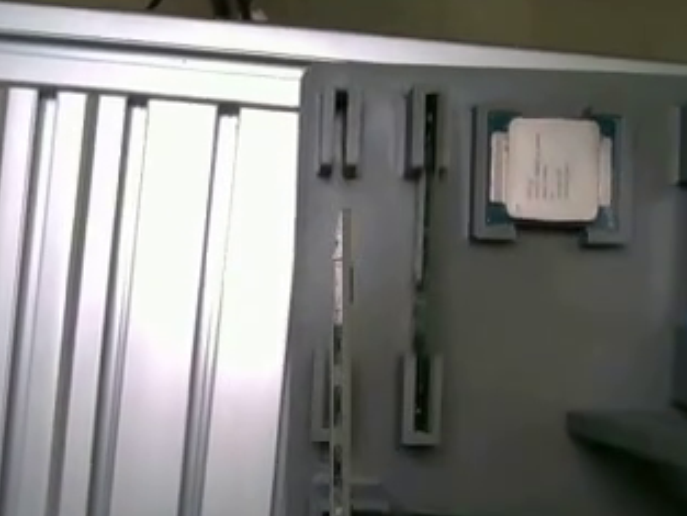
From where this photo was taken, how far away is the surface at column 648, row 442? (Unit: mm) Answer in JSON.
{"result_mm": 288}
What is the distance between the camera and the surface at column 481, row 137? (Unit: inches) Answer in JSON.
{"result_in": 14.5}
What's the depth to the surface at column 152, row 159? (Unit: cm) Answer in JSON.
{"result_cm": 37.5}
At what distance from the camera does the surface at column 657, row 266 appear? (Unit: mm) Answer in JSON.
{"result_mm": 378}
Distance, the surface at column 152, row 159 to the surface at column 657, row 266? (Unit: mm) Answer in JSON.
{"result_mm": 221}
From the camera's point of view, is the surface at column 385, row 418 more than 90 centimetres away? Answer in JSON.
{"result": false}
